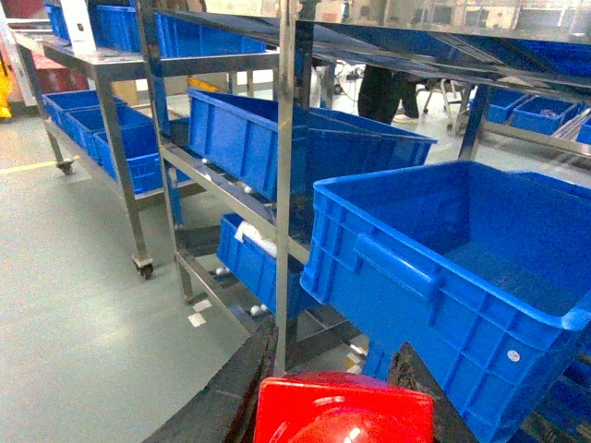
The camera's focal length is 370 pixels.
Question: Does point <228, 166> appear deeper in the image than the red block near <343, 410>? True or false?
Answer: True.

Question: Estimate the real-world distance between point <476, 324> and the red block near <343, 410>. Use cm. No need to be exact.
Answer: Approx. 33 cm.

Question: What depth does the camera see point <429, 321> at? Use cm. No need to be exact.
Answer: Approx. 39 cm.

Question: From where this photo was taken, how far away is point <476, 324>? Use cm. No need to be exact.
Answer: Approx. 35 cm.

